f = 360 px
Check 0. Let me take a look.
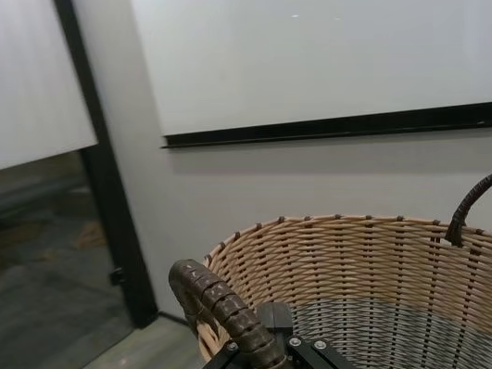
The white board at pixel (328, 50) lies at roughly 3.6 feet from the camera.
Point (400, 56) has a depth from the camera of 3.2 feet.
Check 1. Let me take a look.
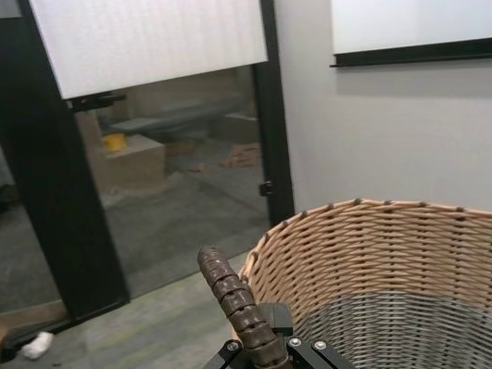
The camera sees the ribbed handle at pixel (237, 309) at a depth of 0.4 feet.
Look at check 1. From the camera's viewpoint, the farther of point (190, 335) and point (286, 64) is point (286, 64).
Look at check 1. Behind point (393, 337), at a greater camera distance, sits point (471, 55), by 2.4 feet.
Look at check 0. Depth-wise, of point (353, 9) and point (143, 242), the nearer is point (353, 9).
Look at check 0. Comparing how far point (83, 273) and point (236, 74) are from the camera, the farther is point (83, 273).
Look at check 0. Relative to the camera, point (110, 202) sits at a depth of 5.9 feet.
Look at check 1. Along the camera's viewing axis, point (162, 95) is 5.5 feet out.
